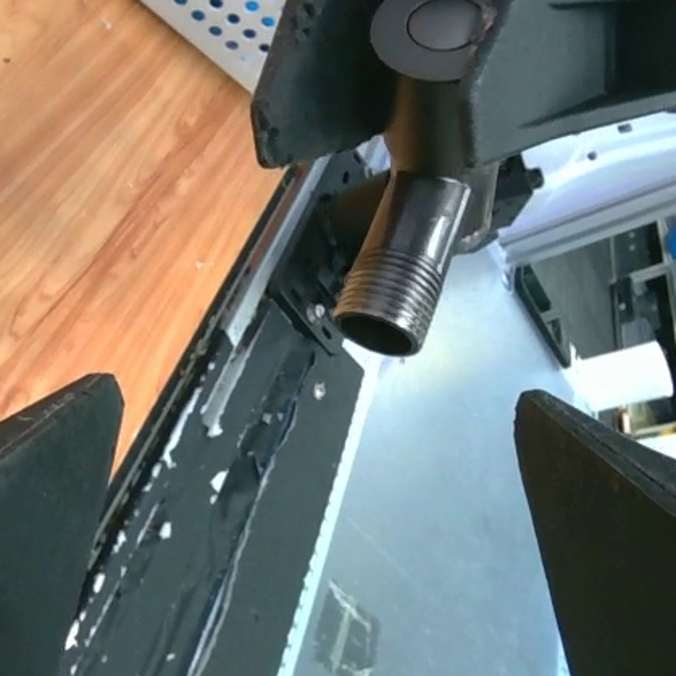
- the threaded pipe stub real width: 0.018 m.
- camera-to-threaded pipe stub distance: 0.135 m.
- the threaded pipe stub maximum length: 0.037 m.
